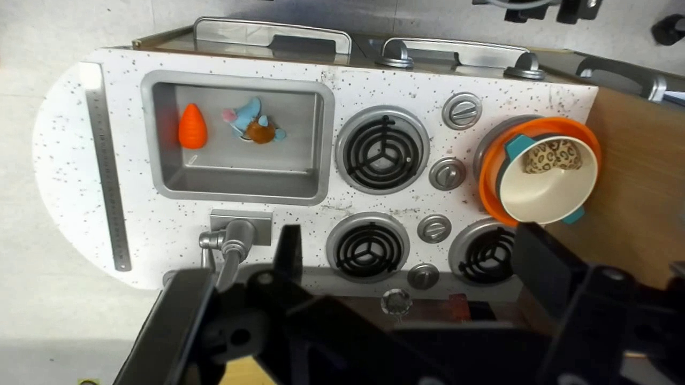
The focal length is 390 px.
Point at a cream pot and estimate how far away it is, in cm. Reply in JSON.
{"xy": [542, 186], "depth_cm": 55.7}
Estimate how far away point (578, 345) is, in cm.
7.8
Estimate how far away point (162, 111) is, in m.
0.58
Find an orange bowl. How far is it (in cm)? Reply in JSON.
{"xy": [489, 186], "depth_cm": 52.9}
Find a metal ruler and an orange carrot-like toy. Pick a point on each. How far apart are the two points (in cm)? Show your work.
Metal ruler: pixel (107, 177), depth ≈ 60.1 cm
Orange carrot-like toy: pixel (193, 128), depth ≈ 62.6 cm
Difference across the image ≈ 14.5 cm
Depth difference = 62.6 − 60.1 = 2.5 cm
Straight-line distance = √(difference across the image² + depth difference²) = √(14.5² + 2.5²) = 14.7 cm
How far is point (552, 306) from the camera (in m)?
0.13
